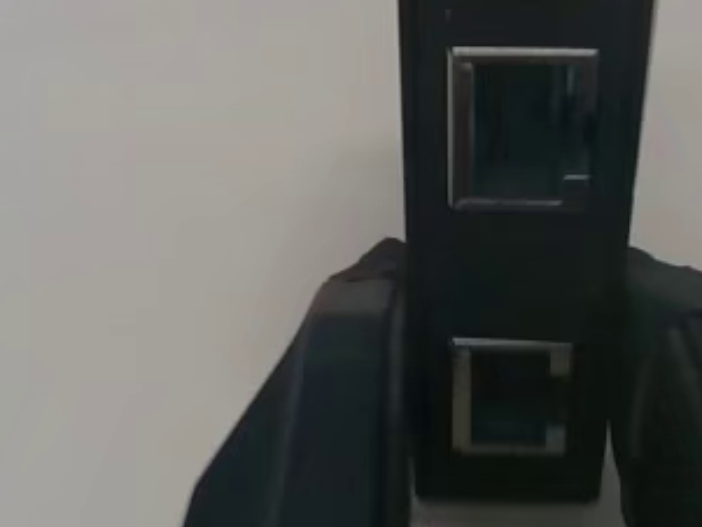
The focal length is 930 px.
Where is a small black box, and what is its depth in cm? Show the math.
Pixel: (525, 220)
Opposite edges: (404, 176), (633, 176)
Size in the image = 633 − 404 = 229 px
Actual size ≈ 2.0 cm
Distance from the camera = focal length × actual size ÷ size in the image = 930 × 2.0 ÷ 229 = 8.1 cm
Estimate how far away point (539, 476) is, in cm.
8.8
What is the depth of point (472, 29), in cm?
7.5
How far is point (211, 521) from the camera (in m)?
0.061
